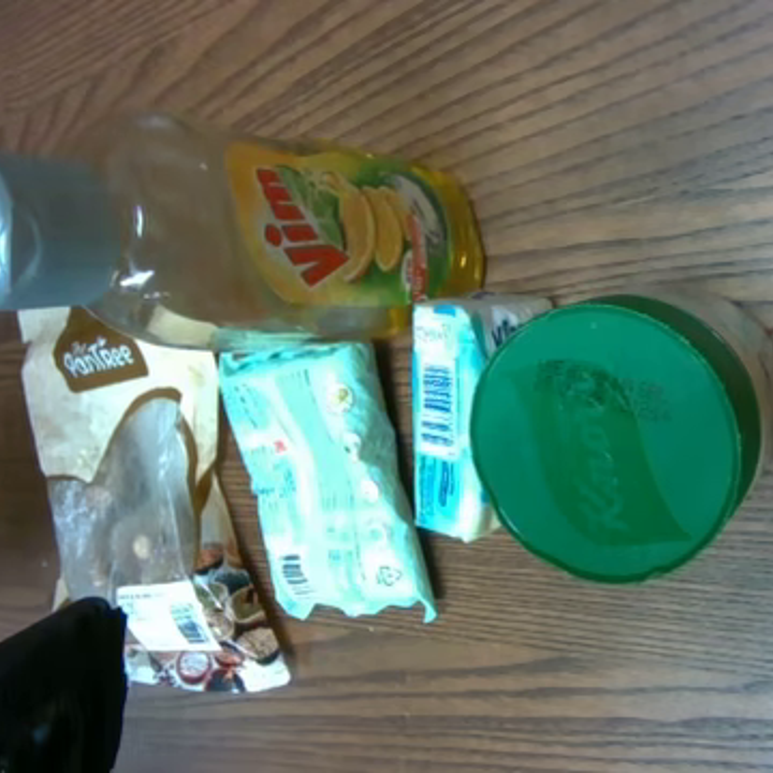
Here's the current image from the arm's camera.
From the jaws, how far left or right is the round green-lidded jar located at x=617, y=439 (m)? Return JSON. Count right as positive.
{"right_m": 0.028}
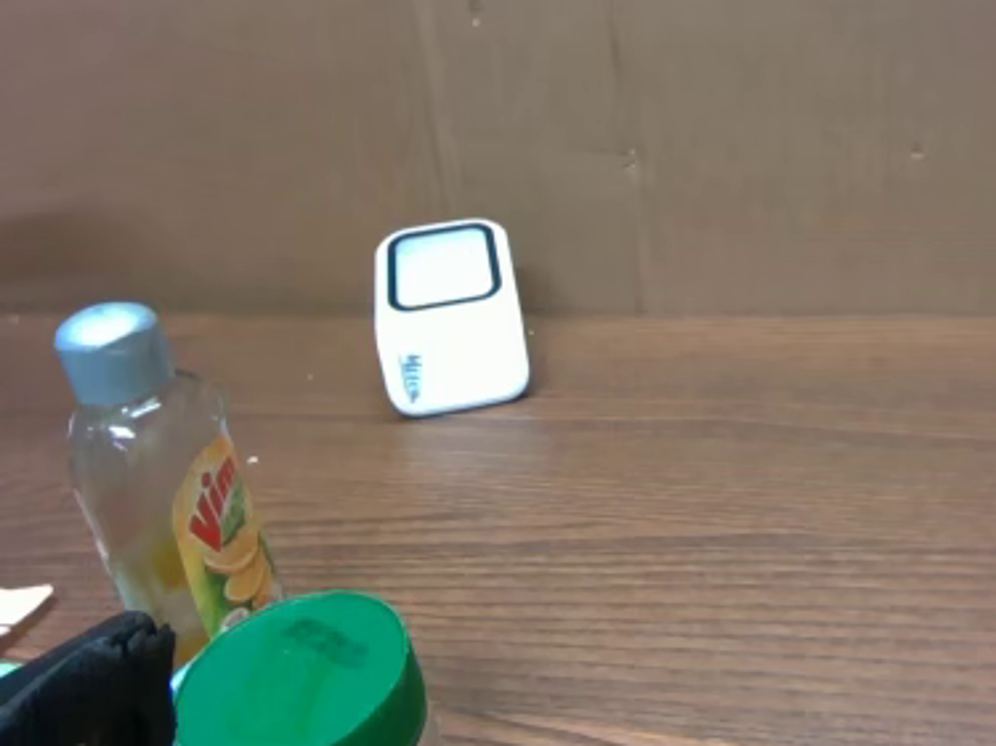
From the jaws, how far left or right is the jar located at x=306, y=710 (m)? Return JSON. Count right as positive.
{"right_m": -0.086}
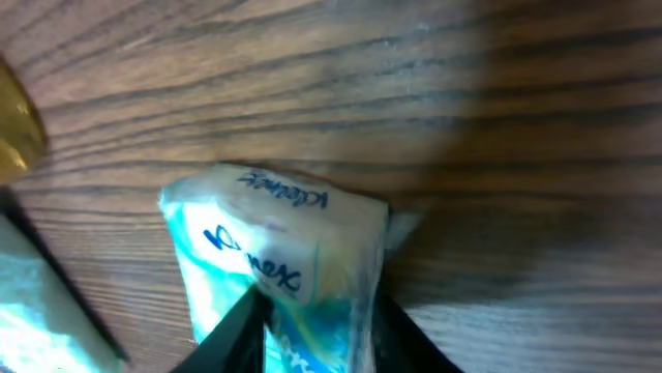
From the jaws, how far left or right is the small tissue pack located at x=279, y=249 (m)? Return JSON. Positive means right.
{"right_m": -0.012}
